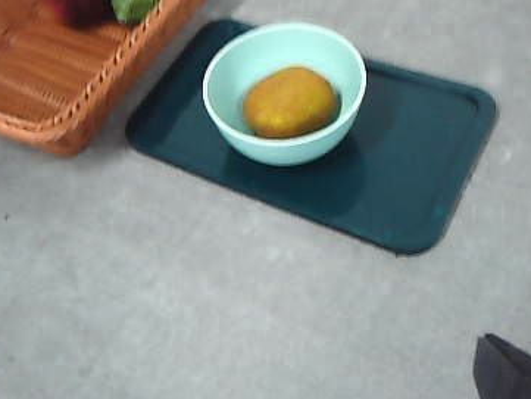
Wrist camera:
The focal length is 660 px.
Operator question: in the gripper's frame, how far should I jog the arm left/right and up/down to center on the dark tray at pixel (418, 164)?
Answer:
You'd move 14.0 cm right and 8.3 cm down.
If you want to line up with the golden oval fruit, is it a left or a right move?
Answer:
For the golden oval fruit, it's right.
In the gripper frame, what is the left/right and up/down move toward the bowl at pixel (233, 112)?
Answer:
It's 0.2 cm right and 5.1 cm down in the gripper's frame.
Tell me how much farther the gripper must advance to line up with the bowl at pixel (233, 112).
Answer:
39.7 cm along the approach axis.
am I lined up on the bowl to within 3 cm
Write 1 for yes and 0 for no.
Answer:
0
